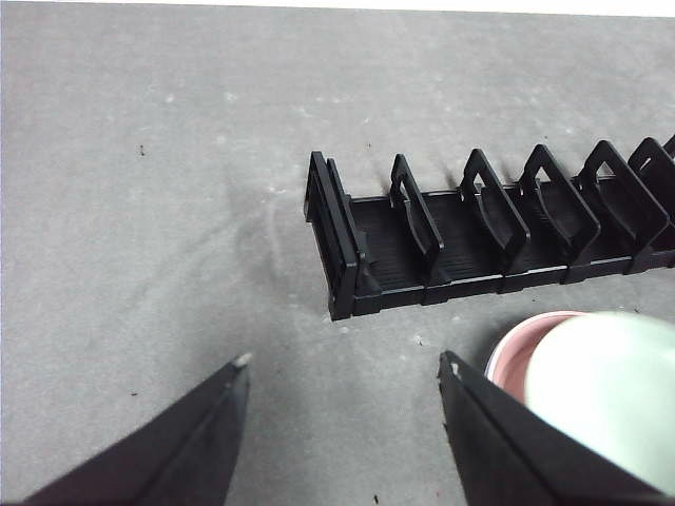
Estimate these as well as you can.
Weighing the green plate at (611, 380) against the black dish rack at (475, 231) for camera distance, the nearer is the green plate.
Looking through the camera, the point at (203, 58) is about 582 mm away.
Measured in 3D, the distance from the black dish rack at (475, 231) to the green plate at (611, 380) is 168 mm.
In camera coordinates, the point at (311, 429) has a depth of 341 mm.
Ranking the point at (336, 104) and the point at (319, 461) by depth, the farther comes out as the point at (336, 104).
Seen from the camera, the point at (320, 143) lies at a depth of 522 mm.
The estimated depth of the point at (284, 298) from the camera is 401 mm.
